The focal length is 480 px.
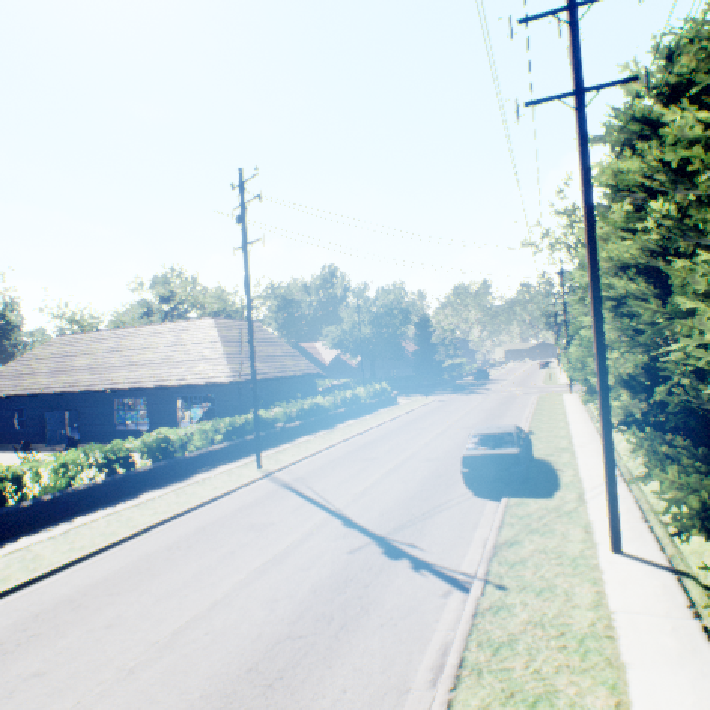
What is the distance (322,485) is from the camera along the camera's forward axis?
16336 millimetres

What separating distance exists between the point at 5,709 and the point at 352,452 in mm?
16195

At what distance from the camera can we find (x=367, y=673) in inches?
252

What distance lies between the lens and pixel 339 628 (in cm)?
751

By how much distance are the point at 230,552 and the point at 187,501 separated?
4907mm

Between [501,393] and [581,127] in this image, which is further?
[501,393]

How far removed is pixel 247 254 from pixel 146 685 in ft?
50.7

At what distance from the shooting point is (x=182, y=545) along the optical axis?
11.7m

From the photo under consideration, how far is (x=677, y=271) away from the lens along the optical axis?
7.26m

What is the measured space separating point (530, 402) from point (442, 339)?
109 feet

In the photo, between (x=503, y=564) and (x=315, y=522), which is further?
(x=315, y=522)

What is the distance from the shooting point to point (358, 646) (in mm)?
7003

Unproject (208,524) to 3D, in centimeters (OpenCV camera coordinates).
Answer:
(-391, 454, 1316)

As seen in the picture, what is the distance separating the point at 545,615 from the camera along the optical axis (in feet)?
23.5

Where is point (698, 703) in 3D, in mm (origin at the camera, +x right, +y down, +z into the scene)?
(3768, 3805, 5200)

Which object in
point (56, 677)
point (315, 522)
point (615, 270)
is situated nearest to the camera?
point (56, 677)

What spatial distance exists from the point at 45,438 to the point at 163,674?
1257 inches

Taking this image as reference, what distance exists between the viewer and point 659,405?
10754 millimetres

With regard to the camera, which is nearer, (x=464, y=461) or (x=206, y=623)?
(x=206, y=623)

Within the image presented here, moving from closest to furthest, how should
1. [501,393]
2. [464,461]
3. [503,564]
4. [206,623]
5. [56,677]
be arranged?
[56,677]
[206,623]
[503,564]
[464,461]
[501,393]

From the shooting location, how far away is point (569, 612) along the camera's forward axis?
7170 millimetres

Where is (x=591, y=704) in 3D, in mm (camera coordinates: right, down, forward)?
(2640, 3877, 5317)

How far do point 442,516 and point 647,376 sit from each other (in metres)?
5.96
